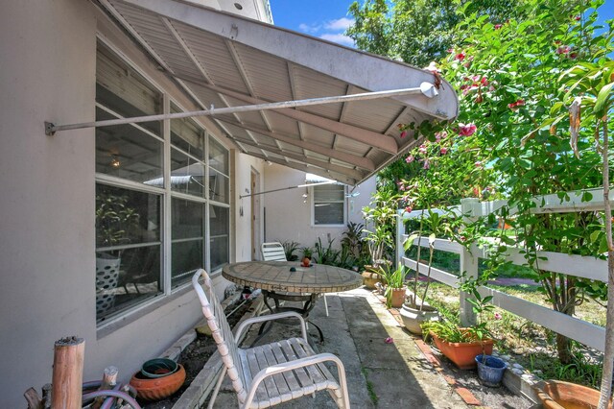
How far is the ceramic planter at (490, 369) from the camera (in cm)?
263.7
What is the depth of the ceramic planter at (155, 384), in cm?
208.6
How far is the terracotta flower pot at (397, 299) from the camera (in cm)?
484.4
